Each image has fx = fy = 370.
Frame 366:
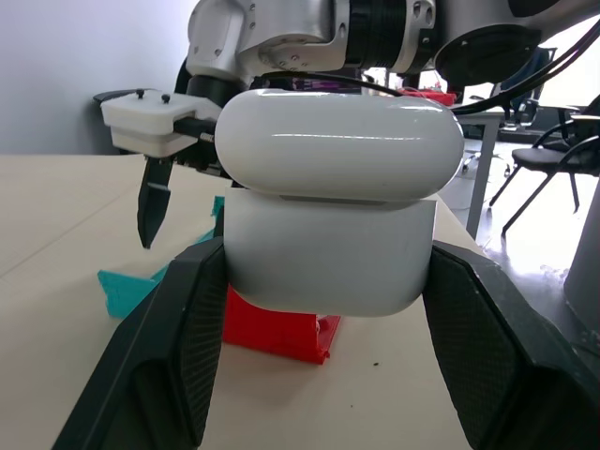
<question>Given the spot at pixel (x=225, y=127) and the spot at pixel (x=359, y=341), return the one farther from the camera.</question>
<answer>the spot at pixel (x=359, y=341)</answer>
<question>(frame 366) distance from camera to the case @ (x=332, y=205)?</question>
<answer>about 0.083 meters</answer>
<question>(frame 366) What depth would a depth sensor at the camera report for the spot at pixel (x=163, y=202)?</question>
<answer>about 0.288 meters</answer>
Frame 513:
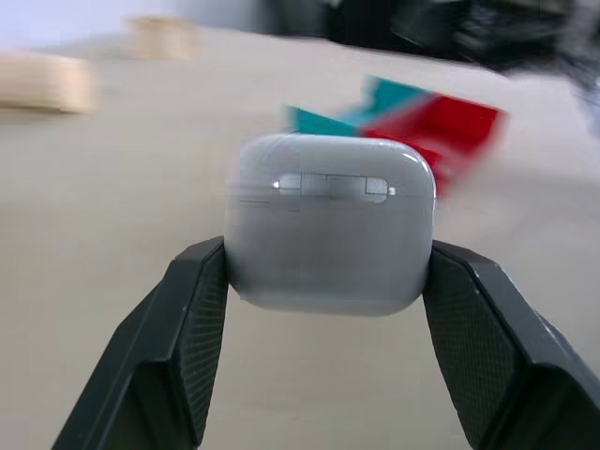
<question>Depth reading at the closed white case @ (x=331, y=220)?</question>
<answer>about 0.088 meters</answer>
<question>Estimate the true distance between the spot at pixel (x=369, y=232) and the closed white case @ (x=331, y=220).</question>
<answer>about 0.009 meters</answer>
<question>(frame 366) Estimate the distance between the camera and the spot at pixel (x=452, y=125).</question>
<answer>about 0.077 meters</answer>
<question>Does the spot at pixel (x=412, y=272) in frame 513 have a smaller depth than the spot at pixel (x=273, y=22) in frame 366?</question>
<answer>yes</answer>
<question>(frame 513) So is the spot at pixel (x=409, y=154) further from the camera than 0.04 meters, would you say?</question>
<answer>yes</answer>
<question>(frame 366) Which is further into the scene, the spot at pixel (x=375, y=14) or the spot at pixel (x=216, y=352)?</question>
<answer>the spot at pixel (x=375, y=14)</answer>
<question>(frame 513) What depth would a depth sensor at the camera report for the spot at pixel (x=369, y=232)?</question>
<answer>about 0.087 meters</answer>
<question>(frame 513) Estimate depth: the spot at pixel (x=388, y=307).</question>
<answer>about 0.091 meters</answer>
